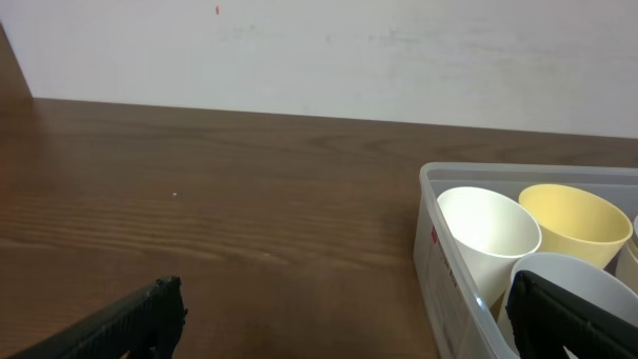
Operator: Where along the depth axis is the yellow bowl at (585, 226), counting from the camera?
[A] 27.9 centimetres
[B] 19.1 centimetres
Robot: [A] 27.9 centimetres
Operator: Give the lateral move that would center the gripper on the container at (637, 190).
[A] right by 27.6 centimetres
[B] left by 27.6 centimetres
Robot: [A] right by 27.6 centimetres
Operator: Left or right of the gripper: the yellow bowl at (585, 226)?
[A] right
[B] left
Robot: [A] right
Operator: Does the TCP fall short of the container after 50 centimetres along its heading?
[A] Yes
[B] No
Robot: [B] No
